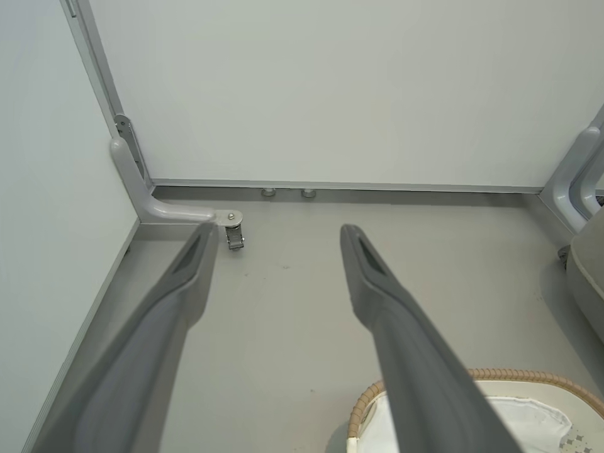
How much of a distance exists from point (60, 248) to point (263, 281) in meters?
0.322

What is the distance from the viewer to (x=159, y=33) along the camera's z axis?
49.7cm

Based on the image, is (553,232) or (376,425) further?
(553,232)

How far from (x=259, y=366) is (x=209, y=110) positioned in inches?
18.58

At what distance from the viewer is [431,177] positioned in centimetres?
74.2

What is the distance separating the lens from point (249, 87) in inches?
22.68

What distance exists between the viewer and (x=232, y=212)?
0.596m

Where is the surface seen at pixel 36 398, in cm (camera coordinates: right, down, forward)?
(-32.5, 21.4, 34.3)

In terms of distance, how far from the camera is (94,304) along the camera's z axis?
1.474ft

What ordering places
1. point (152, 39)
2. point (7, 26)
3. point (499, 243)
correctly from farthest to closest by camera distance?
point (499, 243) → point (152, 39) → point (7, 26)

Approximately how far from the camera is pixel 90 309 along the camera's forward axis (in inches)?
17.47

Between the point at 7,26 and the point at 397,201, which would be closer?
the point at 7,26

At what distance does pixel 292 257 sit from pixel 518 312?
41.8cm

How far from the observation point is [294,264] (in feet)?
1.950

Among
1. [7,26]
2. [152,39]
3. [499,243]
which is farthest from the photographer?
[499,243]

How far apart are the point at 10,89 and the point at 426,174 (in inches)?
29.47

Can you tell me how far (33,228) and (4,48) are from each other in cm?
20.0

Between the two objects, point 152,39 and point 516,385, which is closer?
point 516,385

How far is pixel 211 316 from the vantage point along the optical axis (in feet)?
1.669

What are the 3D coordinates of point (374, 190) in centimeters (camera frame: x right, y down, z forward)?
(18.3, -9.0, 79.5)

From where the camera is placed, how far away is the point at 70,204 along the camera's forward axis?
396 mm

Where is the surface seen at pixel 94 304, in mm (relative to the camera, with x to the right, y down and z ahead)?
(-320, 123, 449)

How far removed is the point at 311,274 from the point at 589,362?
479mm
